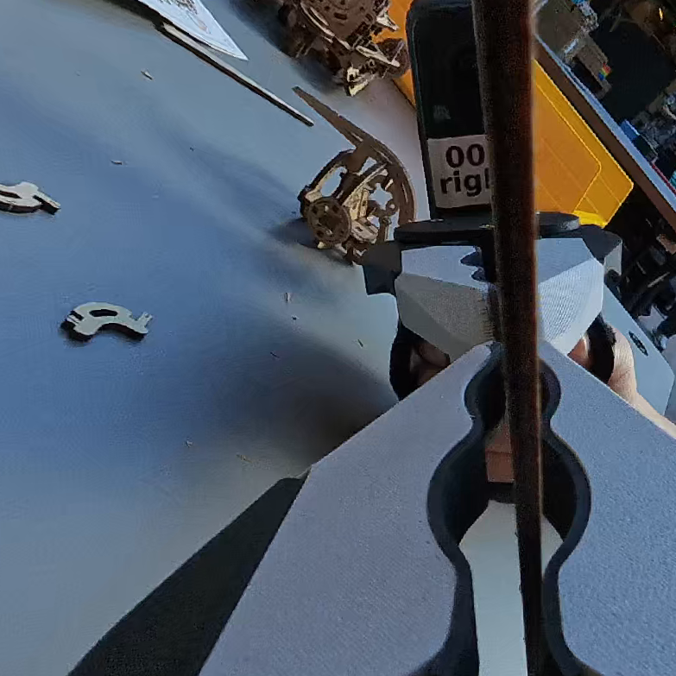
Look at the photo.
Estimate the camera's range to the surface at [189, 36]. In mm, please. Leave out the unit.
420
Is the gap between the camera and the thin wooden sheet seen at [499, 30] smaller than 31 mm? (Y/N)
N.
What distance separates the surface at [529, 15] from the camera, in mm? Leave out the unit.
68
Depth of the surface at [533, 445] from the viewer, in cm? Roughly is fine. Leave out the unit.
10
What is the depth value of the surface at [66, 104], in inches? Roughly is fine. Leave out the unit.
12
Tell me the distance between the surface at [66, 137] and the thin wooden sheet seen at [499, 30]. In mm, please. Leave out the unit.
242
